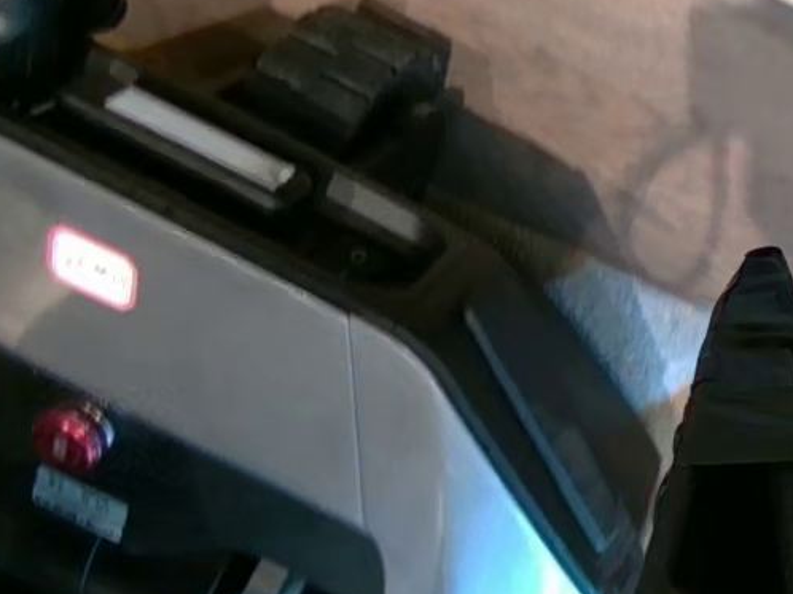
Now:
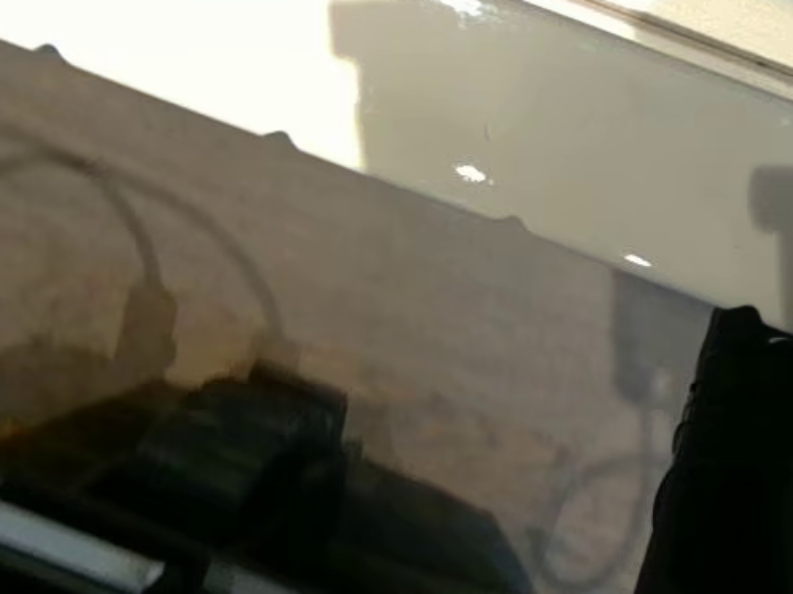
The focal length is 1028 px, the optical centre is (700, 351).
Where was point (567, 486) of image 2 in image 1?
[661, 154]
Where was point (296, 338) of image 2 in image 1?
out of view
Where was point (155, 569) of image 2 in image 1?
[286, 170]
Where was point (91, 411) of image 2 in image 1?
[201, 34]
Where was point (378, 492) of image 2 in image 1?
[476, 142]
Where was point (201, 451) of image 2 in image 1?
[318, 72]
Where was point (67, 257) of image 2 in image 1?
out of view
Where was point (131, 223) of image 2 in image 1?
out of view
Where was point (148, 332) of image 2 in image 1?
out of view
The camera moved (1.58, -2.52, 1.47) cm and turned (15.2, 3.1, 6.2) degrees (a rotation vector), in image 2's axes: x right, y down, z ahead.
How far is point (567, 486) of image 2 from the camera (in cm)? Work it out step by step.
In image 1: (661, 154)
Lens distortion: small
Without the rotation = (661, 154) rotated by (-15.2, -3.1, -6.2) degrees = (600, 437)
Disparity in y = 437 - 486 = -49 px
Pixels from centre = 437 - 351 = 86 px
Depth = (focal length * move down - pixels from centre * move ahead) / disparity = (1028 * (-2.52) - 86 * 1.47) / (-49) = (-2590.56 - 126.42) / (-49) = -2716.98 / (-49) = 55.4 cm
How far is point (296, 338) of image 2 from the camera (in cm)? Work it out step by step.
In image 1: out of view, so can't triangulate
Depth ≈ 54.7 cm
